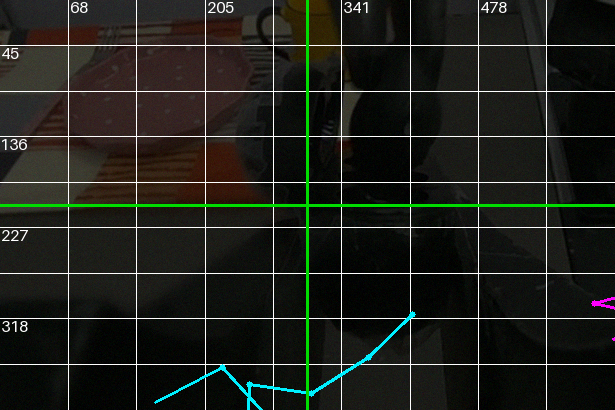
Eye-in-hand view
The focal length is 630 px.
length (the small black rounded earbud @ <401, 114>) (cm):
2.1
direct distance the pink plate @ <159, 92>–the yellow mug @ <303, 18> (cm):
18.0
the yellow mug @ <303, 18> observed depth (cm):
62.6
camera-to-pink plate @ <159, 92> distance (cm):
66.9
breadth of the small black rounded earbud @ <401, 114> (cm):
1.4
